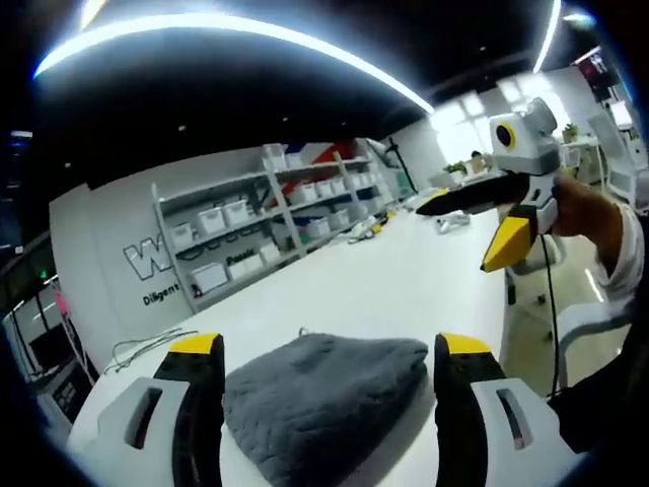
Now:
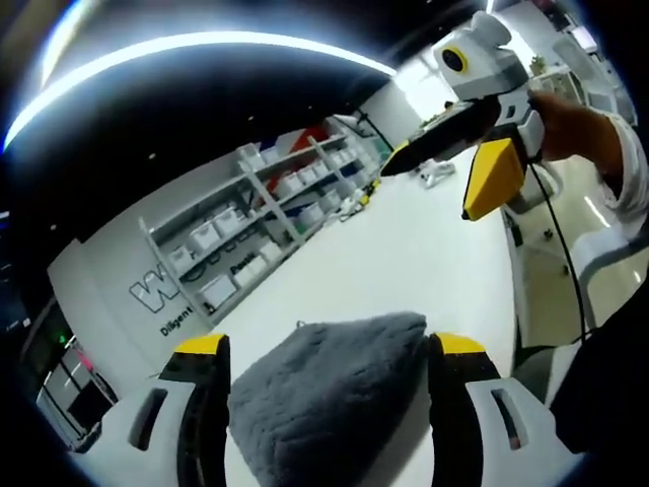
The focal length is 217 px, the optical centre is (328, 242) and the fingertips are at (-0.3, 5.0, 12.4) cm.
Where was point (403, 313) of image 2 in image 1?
[409, 339]
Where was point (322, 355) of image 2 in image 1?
[333, 362]
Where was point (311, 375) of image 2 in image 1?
[322, 378]
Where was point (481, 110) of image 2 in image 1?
[513, 181]
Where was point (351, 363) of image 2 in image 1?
[362, 373]
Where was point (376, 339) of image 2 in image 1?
[387, 356]
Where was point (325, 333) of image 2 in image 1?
[333, 344]
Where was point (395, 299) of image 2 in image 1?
[395, 325]
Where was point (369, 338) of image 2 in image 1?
[380, 355]
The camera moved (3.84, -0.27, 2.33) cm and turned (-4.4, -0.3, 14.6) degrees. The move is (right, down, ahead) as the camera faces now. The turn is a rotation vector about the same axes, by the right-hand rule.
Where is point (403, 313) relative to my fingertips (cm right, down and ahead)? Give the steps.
Match in image 1: (409, 339)
Lens distortion: too large to triangulate
Depth by eye ≈ 16.8 cm
Right of the camera ≈ 6.3 cm
Down from the camera ≈ 5.9 cm
From the fingertips = (right, down, depth) − fingertips = (6.3, 5.9, 16.8) − (-0.3, 5.0, 12.4) = (6.6, 0.9, 4.4) cm
Would closing now pinch that exact spot? no
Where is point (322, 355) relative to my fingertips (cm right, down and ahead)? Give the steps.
Match in image 1: (333, 362)
Lens distortion: too large to triangulate
Depth by eye ≈ 17.9 cm
Right of the camera ≈ -0.5 cm
Down from the camera ≈ 10.3 cm
From the fingertips = (right, down, depth) − fingertips = (-0.5, 10.3, 17.9) − (-0.3, 5.0, 12.4) = (-0.2, 5.3, 5.5) cm
Would closing now pinch that exact spot? no
